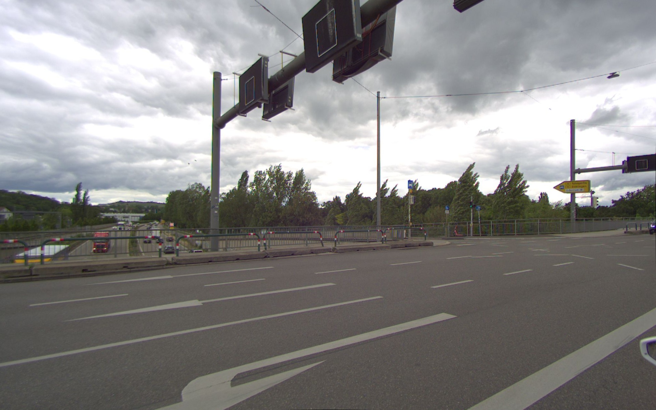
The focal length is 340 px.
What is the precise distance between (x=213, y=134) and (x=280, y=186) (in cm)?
6511

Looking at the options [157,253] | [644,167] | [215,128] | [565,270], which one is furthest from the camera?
[644,167]

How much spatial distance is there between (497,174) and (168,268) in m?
29.4

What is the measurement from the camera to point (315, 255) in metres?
13.1

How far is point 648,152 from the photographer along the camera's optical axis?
26849 mm

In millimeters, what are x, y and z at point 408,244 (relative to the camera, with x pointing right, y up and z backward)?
(4105, -1881, -17620)

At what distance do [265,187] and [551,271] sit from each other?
242 ft

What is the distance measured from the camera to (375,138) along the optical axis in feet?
91.3

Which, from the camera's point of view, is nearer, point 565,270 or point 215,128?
point 565,270

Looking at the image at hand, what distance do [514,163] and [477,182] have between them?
10925 millimetres

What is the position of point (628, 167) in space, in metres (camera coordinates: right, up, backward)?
(24.68, 3.19, -27.83)

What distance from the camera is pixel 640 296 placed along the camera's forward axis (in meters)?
6.18

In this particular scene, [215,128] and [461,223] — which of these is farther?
[461,223]

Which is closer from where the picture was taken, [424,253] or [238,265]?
[238,265]

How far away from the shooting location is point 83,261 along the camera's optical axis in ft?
32.0

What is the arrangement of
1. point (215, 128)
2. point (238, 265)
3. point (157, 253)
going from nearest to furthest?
point (238, 265) < point (157, 253) < point (215, 128)

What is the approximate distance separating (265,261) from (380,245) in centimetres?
713

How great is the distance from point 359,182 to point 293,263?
38.5m

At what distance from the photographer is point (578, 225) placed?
105ft

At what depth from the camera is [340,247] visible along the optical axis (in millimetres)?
15107

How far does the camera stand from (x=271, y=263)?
1081 cm

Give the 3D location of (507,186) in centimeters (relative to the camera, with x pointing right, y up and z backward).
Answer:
(1623, 183, -3080)

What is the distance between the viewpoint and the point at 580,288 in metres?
6.77
